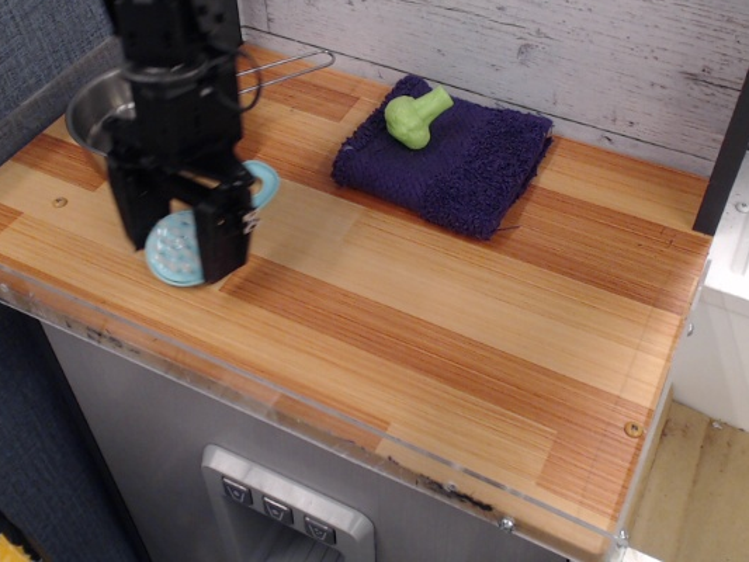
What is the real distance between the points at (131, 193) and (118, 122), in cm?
3.8
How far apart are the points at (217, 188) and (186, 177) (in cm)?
3.2
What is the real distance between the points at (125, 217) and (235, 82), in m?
0.10
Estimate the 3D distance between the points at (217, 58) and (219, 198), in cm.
6.8
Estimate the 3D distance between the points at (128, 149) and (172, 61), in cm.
7.7
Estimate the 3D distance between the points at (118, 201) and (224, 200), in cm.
7.6
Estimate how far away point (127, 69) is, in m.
0.39
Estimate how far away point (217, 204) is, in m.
0.41
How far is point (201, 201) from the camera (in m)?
0.41
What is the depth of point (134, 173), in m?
0.45
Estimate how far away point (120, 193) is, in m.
0.45
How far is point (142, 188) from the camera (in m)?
0.45
